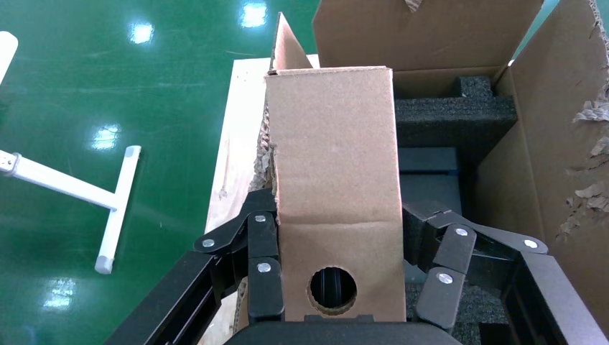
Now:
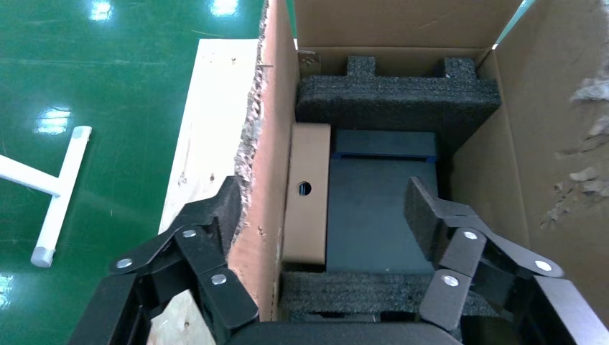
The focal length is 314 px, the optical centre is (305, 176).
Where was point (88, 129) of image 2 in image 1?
[138, 148]
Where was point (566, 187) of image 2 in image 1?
[576, 202]
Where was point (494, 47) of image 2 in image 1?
[510, 63]
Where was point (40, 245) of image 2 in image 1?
[102, 254]
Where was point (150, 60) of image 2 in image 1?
[190, 82]
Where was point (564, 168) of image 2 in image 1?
[573, 184]
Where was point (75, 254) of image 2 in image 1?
[130, 262]
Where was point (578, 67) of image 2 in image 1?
[582, 90]
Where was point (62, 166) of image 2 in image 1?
[117, 183]
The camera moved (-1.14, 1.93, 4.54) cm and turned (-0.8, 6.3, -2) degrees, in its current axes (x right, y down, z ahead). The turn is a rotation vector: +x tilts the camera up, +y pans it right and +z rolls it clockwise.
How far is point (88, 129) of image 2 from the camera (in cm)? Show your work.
In image 1: (138, 148)
Lens distortion: small
Without the rotation = (138, 148) rotated by (0.8, -6.3, 2) degrees = (92, 135)
Parallax in y = 135 − 129 = 6 px, too small to triangulate
Depth by eye ≈ 129.6 cm
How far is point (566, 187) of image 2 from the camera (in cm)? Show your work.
In image 1: (576, 202)
Lens distortion: small
Without the rotation = (576, 202) rotated by (0.8, -6.3, 2) degrees = (520, 204)
Parallax in x = 520 − 566 = -46 px
Pixels from centre = 520 − 305 = 215 px
Depth = (focal length × move right − pixels from centre × move ahead) ÷ parallax = (314 × (-1.14) − 215 × 4.54) ÷ (-46) = (-357.96 − 976.1) ÷ (-46) = -1334.06 ÷ (-46) = 29.0 cm
